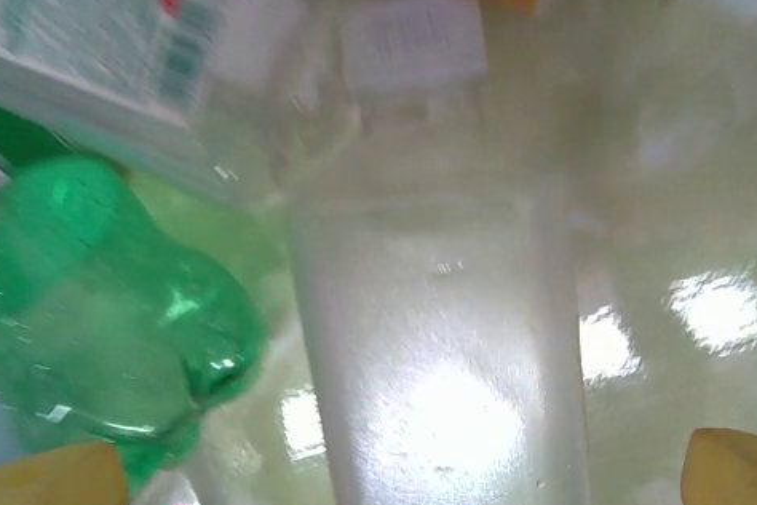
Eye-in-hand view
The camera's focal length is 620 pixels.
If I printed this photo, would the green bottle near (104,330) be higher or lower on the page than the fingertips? higher
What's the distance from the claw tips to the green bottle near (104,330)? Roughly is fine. 3 in
